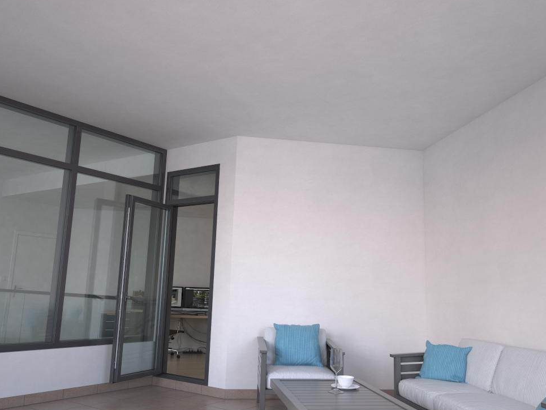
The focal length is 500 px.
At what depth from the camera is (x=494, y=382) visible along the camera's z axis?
13.0 ft

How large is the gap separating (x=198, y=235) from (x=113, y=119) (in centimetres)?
522

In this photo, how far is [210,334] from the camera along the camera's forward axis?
559cm

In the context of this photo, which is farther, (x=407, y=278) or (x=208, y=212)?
(x=208, y=212)

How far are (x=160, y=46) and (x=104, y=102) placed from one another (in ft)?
4.69

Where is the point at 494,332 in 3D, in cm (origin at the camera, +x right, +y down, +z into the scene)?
(199, 114, 449)

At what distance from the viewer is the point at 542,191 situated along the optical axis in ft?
13.0

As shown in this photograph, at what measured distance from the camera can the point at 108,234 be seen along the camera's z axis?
5.75 meters

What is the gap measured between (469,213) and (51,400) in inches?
179

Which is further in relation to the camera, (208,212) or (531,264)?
(208,212)

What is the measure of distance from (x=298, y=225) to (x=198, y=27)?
2.85 metres

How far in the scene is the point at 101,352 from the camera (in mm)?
5492

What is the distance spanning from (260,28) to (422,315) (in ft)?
12.8

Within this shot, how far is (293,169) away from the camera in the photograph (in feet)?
19.3

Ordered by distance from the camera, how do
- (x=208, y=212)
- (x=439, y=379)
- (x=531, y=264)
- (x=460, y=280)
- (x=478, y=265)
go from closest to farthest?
(x=531, y=264) → (x=439, y=379) → (x=478, y=265) → (x=460, y=280) → (x=208, y=212)

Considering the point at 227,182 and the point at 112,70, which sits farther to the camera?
the point at 227,182

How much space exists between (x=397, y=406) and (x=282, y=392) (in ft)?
2.47

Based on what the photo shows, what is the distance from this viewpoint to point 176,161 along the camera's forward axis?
6.39 meters

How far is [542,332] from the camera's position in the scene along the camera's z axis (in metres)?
3.87

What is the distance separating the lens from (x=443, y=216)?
5552mm

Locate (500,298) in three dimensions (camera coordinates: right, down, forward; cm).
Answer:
(202, 83, 443)

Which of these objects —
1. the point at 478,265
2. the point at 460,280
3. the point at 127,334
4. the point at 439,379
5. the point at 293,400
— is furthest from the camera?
the point at 127,334

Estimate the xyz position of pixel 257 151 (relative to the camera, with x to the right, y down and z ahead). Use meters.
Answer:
(-0.18, -0.62, 5.84)
